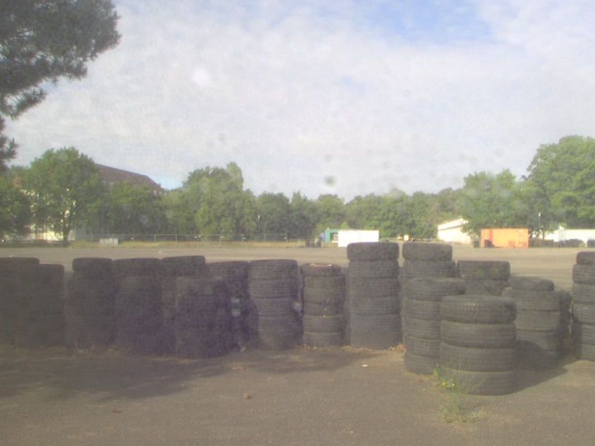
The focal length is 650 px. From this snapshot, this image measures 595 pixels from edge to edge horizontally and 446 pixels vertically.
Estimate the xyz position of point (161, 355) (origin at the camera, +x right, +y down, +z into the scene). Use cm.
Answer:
(-166, 155, 788)

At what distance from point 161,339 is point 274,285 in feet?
5.07

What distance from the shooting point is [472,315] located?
5822mm

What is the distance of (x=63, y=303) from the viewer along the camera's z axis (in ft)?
29.4

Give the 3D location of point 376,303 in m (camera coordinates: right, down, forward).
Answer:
(0.99, 0.97, 8.22)

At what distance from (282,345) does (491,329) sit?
316 centimetres

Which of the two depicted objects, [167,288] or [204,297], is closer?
[204,297]

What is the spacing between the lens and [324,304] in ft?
27.6

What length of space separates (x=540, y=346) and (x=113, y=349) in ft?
16.9

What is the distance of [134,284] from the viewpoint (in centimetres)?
859

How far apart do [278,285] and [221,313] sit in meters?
0.83

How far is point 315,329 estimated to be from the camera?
8335 millimetres

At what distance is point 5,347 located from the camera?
338 inches

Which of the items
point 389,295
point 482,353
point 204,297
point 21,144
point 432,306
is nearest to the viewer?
point 482,353

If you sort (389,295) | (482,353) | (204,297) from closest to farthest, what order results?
(482,353), (204,297), (389,295)

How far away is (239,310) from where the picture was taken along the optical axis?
8527mm

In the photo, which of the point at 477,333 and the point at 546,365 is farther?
the point at 546,365

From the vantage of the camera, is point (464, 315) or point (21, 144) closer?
point (464, 315)

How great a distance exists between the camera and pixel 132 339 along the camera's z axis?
26.4ft

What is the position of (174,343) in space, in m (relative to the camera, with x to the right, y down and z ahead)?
(-1.55, 1.45, 8.10)

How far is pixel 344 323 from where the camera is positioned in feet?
27.6

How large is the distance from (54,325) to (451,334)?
5.51m

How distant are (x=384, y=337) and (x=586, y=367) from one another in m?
2.28
